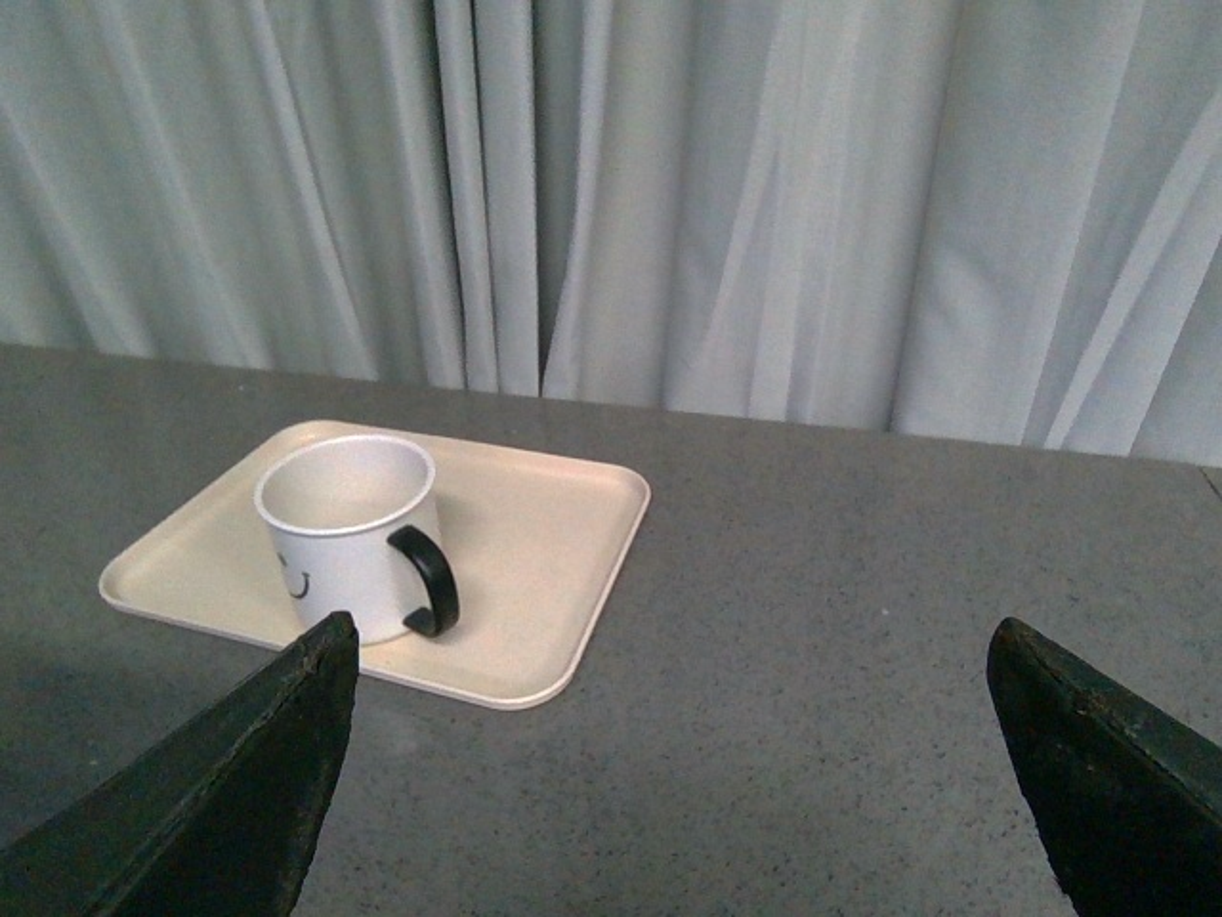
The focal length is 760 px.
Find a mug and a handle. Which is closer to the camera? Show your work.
Mug: at (346, 505), depth: about 45.9 cm
Handle: at (430, 621), depth: about 41.4 cm
Comparison: 41.4 < 45.9
Closer to the camera: handle
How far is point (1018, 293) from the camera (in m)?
0.517
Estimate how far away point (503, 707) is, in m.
0.385
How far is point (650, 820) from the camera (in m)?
0.335
